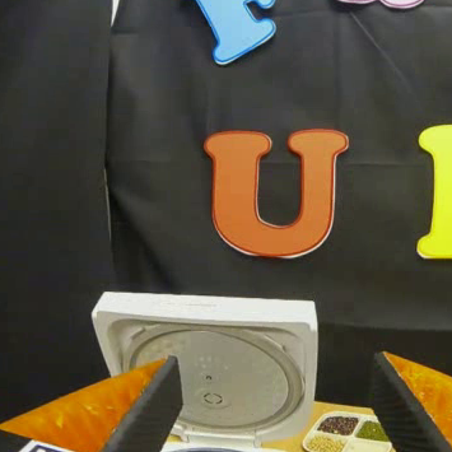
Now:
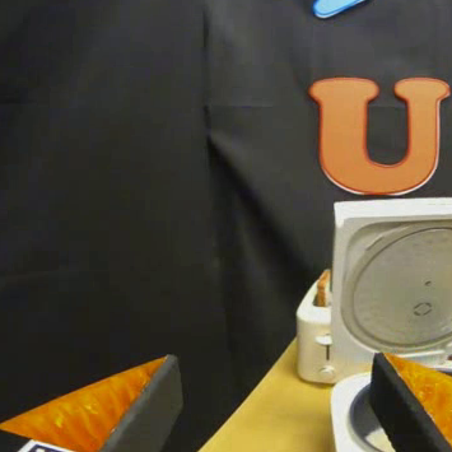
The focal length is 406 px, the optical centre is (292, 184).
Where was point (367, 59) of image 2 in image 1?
[265, 108]
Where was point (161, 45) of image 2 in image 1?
[60, 100]
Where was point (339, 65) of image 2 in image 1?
[236, 116]
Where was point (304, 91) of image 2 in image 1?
[200, 145]
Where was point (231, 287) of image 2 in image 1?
hidden
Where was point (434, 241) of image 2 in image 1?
[202, 341]
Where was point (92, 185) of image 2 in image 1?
out of view
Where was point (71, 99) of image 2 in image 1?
out of view
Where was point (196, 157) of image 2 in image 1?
[99, 209]
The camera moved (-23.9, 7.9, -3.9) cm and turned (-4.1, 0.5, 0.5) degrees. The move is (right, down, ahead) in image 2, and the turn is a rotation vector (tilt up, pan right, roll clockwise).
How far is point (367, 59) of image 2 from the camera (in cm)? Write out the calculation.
Same point in image 1: (265, 108)
Lens distortion: too large to triangulate
Estimated depth ≈ 86.6 cm
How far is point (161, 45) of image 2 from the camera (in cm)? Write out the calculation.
Same point in image 1: (60, 100)
Lens distortion: too large to triangulate
Estimated depth ≈ 79.6 cm
